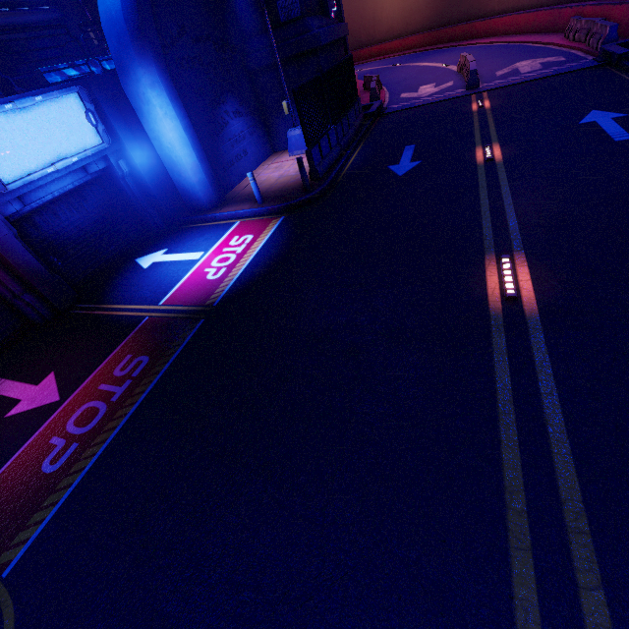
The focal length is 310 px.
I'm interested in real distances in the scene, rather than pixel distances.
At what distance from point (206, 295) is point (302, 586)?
243 inches

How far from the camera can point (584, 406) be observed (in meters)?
3.67

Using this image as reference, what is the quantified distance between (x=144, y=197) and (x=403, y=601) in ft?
44.8

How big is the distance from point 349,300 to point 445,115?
41.0 ft

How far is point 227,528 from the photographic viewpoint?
3701 mm

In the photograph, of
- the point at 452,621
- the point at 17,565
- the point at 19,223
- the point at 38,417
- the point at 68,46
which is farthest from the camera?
the point at 68,46

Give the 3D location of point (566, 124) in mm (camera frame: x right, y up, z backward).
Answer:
(7809, 5891, -9742)

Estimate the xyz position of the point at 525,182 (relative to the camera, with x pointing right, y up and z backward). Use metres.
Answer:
(5.23, 3.28, -7.80)

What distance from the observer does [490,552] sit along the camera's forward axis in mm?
2945

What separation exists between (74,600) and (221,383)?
2.99 m

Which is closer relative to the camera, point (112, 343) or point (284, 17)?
point (112, 343)

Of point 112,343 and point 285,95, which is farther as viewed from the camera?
point 285,95

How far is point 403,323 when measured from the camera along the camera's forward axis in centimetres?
537

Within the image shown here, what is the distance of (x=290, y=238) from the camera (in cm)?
891

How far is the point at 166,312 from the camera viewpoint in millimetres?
7695

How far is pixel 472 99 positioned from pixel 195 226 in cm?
1385

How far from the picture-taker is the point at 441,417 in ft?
13.1

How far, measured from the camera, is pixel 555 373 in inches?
159

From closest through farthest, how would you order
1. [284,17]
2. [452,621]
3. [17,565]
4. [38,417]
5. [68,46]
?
[452,621], [17,565], [38,417], [284,17], [68,46]

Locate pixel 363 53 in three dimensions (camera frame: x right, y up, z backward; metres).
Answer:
(6.53, 35.03, -42.22)

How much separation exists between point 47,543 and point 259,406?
3188 millimetres

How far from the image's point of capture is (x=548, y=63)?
52.2 ft

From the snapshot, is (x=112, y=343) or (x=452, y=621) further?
(x=112, y=343)
